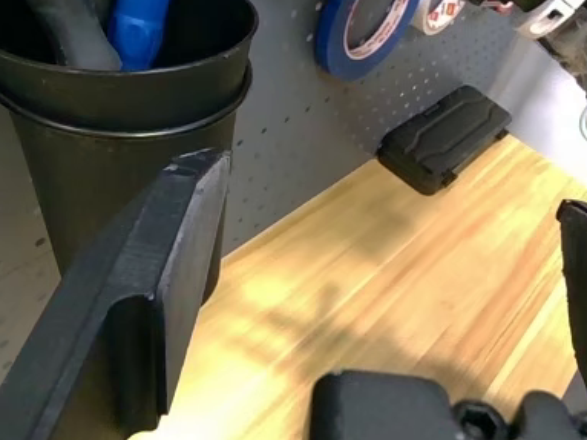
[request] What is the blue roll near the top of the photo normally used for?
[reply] masking or taping things
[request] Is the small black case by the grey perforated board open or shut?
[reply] shut
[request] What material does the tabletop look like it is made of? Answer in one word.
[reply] wood
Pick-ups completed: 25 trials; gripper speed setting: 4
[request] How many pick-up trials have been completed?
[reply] 25 trials
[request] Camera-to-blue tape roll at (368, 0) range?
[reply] 42.7 centimeters
